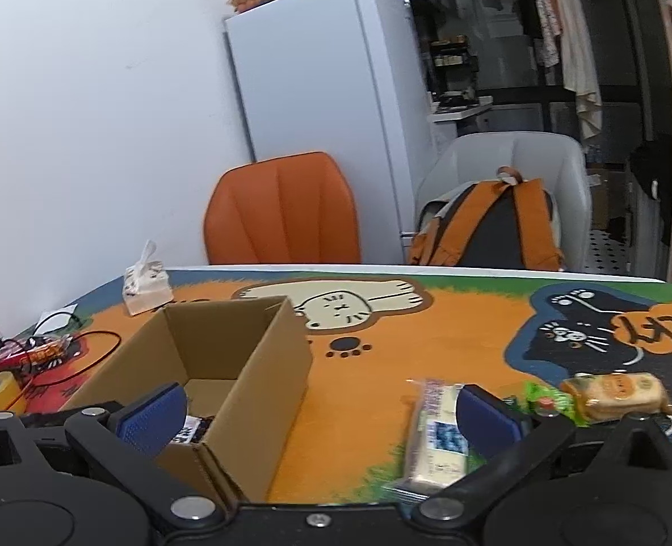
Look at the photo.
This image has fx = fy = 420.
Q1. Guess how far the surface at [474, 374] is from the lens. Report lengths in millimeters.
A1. 405 millimeters

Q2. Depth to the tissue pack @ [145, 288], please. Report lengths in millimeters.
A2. 705 millimeters

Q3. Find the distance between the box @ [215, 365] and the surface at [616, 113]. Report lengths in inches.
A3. 129.9 inches

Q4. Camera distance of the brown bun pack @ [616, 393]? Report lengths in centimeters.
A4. 28.7 centimeters

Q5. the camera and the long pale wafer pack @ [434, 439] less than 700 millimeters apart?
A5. yep

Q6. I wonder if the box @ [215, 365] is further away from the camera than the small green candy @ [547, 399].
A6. yep

